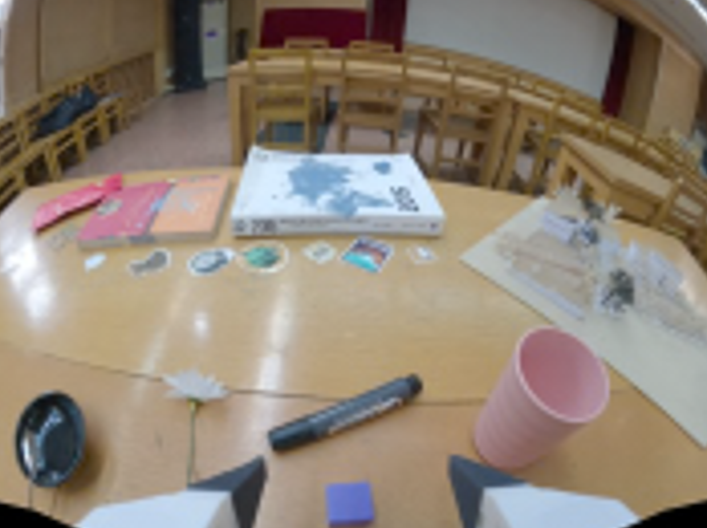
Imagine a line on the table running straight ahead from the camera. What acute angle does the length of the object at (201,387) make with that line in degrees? 88 deg
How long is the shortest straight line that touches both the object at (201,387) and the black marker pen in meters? 0.053 m
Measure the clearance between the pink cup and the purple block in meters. 0.096 m
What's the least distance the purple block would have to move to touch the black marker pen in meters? 0.043 m
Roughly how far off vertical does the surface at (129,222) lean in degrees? 89 deg
